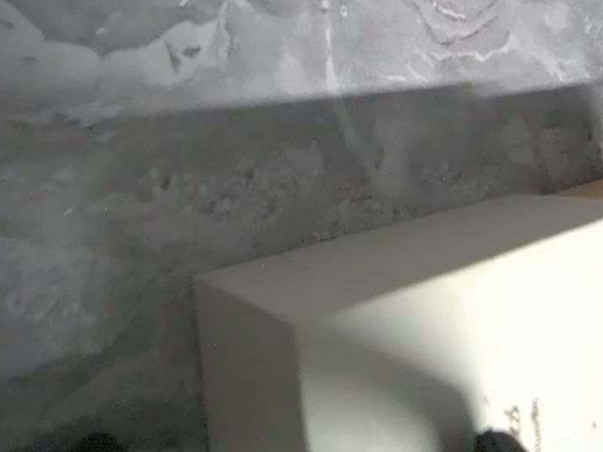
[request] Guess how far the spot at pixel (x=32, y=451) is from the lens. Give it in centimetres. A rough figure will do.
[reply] 9 centimetres
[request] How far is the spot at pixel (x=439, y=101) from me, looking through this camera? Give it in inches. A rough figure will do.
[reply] 5 inches
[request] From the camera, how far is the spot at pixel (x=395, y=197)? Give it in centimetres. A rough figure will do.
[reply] 13 centimetres
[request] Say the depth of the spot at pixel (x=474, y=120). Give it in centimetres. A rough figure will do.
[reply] 14 centimetres
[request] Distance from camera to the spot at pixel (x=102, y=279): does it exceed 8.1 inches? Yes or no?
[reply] No
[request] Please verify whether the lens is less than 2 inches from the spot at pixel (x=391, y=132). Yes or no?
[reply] No
